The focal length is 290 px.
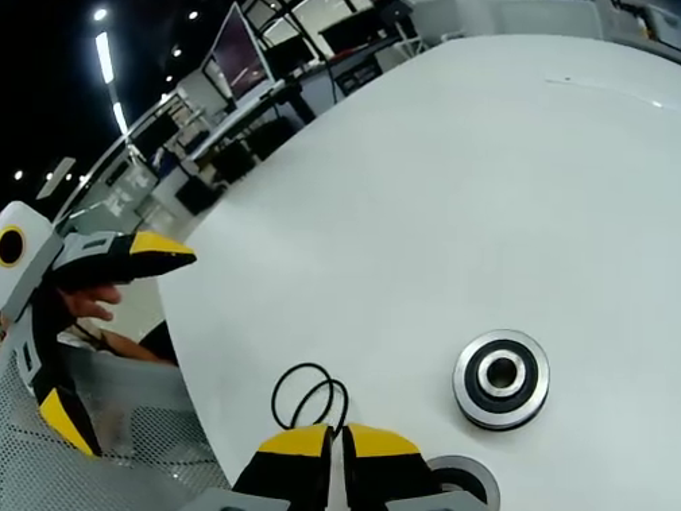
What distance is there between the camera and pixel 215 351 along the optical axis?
0.706 ft

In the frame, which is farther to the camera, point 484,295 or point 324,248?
point 324,248

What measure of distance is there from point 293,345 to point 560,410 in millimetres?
159

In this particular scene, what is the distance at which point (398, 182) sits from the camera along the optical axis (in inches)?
9.80

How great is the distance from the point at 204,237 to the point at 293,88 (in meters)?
0.45

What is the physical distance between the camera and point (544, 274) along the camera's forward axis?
12.6 cm

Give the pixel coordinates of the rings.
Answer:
[306,395]

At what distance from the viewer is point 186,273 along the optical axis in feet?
1.19

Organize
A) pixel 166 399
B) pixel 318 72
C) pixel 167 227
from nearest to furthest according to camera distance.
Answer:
pixel 166 399
pixel 318 72
pixel 167 227

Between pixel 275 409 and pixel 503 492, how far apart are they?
0.13m

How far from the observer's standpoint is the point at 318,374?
0.507 ft

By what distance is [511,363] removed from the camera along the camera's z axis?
0.298 feet

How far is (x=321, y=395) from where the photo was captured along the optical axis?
0.14m

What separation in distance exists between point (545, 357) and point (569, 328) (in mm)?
34

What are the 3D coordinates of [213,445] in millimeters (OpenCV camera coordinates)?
(-88, 128, 149)

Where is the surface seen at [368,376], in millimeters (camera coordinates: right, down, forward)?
(15, 63, 139)

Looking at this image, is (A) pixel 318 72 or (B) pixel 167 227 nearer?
(A) pixel 318 72

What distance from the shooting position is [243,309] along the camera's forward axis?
0.768 ft
